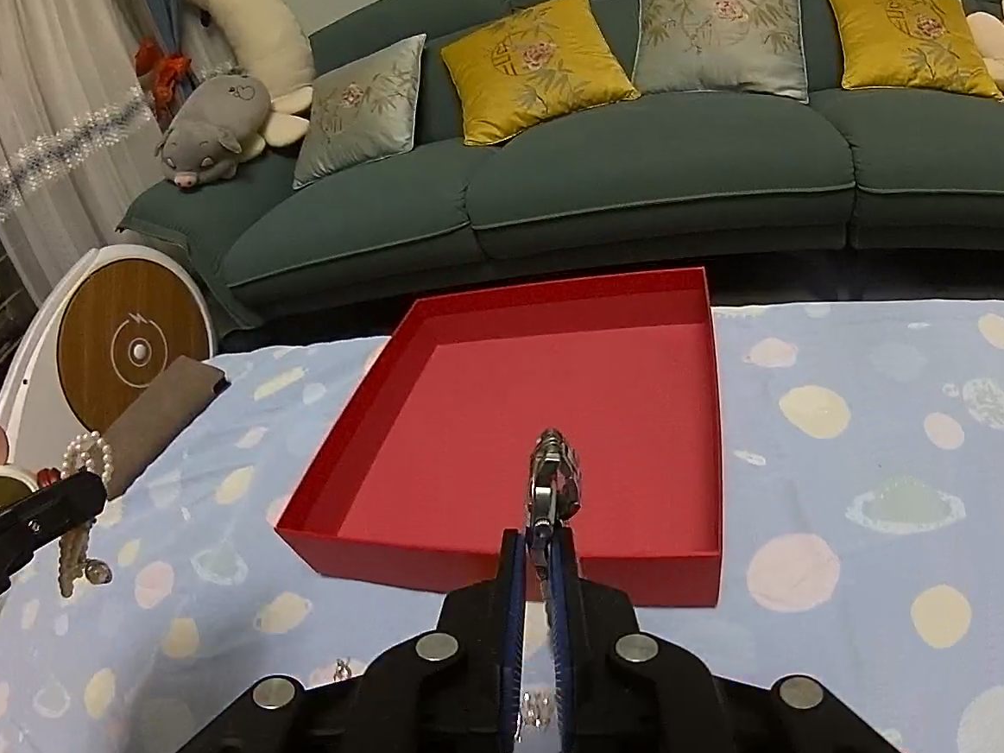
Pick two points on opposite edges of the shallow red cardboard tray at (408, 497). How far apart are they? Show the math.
Real size ~ 25.1 cm
Opposite edges: (327, 437), (720, 437)
Apparent size = 720 - 327 = 393 px
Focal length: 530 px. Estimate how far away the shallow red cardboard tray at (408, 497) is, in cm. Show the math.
Depth = focal length * real size / apparent size = 530 * 25.1 / 393 = 33.8 cm
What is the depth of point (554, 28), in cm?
106.7
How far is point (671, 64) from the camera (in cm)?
102.0
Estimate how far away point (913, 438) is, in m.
0.263
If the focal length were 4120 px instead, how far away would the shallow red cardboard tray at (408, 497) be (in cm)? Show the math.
Depth = focal length * real size / apparent size = 4120 * 25.1 / 393 = 263.1 cm
